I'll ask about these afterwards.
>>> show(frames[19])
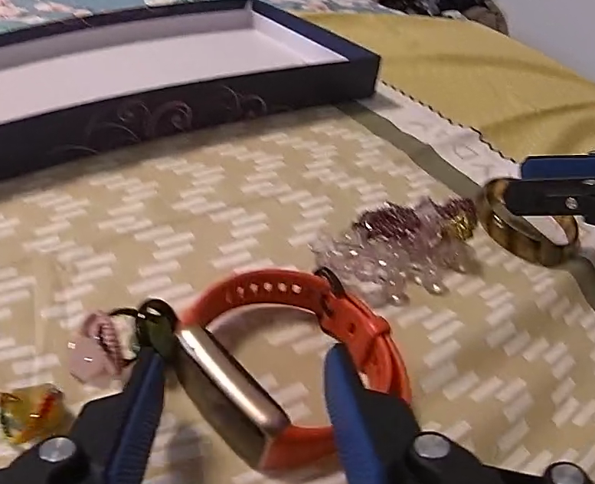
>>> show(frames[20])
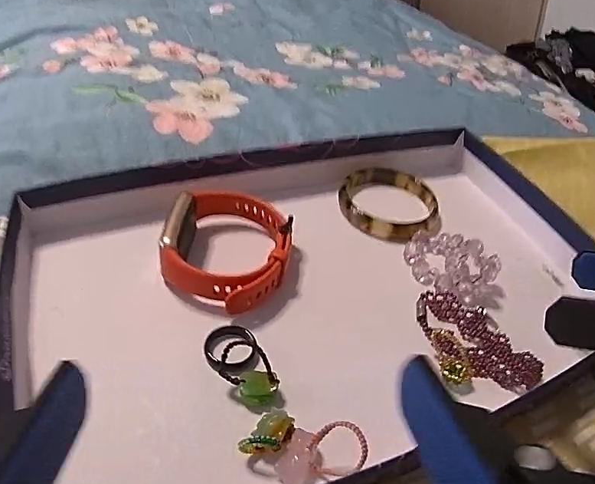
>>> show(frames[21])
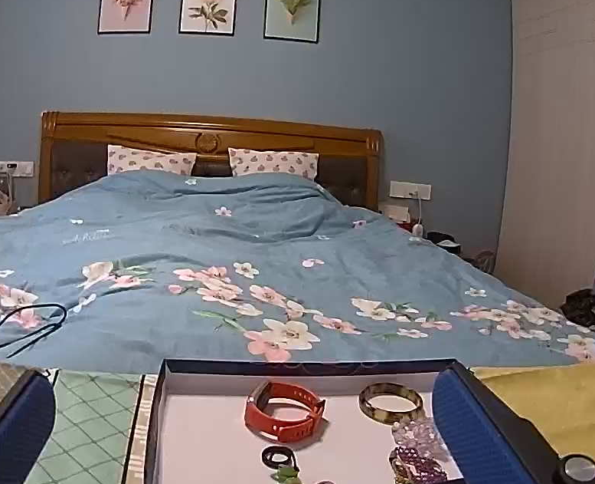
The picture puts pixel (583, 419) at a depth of 401 millimetres.
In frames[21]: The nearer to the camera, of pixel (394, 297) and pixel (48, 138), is pixel (394, 297).
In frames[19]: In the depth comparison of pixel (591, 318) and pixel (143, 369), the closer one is pixel (143, 369).
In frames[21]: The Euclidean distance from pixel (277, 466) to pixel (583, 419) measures 323 millimetres.
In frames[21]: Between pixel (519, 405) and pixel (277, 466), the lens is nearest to pixel (277, 466).
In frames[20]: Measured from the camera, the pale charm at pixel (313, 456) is 159 millimetres away.
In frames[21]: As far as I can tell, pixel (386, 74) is 2511 millimetres from the camera.
